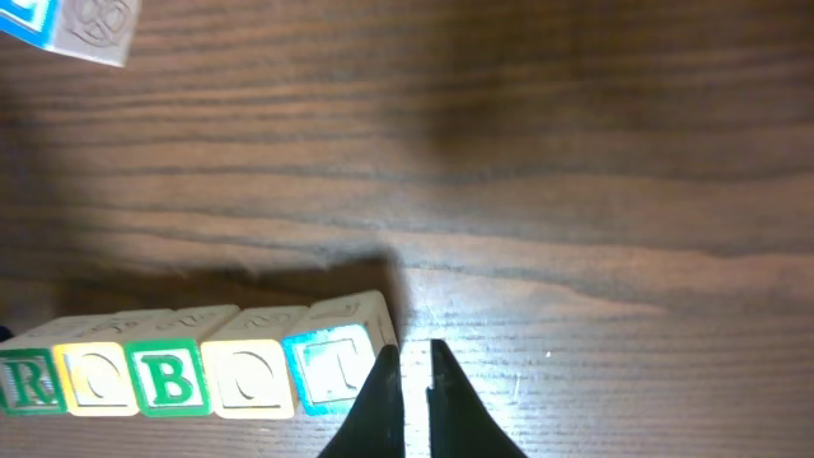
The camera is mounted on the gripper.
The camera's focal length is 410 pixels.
How much should the claw move across and up or down to aim at the green-lettered cube near (32, 396)?
14.2 centimeters to the left, 5.3 centimeters down
What depth would a depth sensor at the camera report for the yellow-faced block near (252, 392)?
14.1 centimeters
So if I just push forward from here, do I pass within 3.3 centimeters of the yellow-faced block near (252, 392)? Reply YES or NO.
NO
Forward gap along the gripper's axis between gripper tips and the green-lettered cube near (32, 396)?
4.3 centimeters
